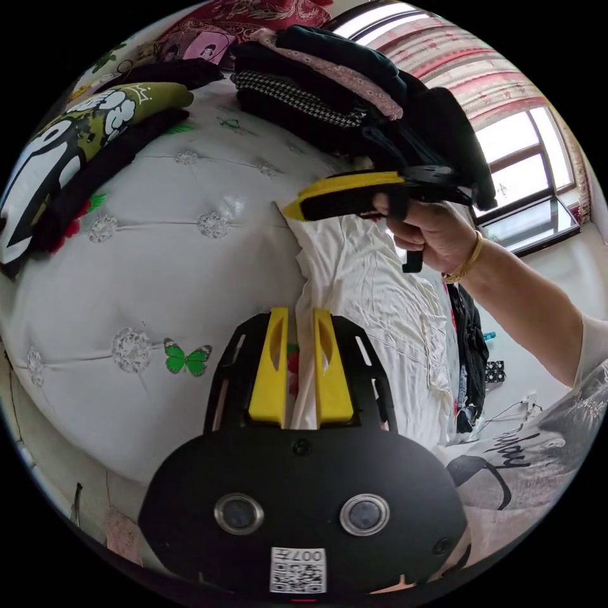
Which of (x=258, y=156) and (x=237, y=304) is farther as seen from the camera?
(x=258, y=156)

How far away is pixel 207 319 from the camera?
0.568 feet

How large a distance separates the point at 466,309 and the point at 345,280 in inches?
49.45

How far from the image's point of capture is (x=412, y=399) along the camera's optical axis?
1.193 ft

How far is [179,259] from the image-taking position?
0.168 meters

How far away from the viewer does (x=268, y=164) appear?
0.288 meters

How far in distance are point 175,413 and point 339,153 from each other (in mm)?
829

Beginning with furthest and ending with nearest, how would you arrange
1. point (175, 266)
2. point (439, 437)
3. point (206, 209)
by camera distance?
point (439, 437)
point (206, 209)
point (175, 266)

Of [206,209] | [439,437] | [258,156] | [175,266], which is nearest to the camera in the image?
[175,266]

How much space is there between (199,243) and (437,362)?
2.182ft

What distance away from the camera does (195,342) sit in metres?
0.159

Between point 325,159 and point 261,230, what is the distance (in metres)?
0.422

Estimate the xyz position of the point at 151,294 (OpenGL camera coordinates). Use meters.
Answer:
(-0.160, 0.016, -0.142)

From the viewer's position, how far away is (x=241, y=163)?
9.85 inches

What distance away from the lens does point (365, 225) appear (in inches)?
16.88

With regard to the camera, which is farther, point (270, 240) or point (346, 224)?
point (346, 224)

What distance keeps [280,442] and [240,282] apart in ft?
0.624

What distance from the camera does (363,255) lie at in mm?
379

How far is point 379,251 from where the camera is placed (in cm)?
43.8

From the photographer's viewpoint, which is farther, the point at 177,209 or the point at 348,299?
the point at 348,299

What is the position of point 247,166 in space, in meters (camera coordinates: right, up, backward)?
(-0.108, 0.263, -0.257)

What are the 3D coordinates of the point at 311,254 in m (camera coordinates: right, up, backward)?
(0.009, 0.085, -0.272)

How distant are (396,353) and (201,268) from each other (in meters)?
0.394
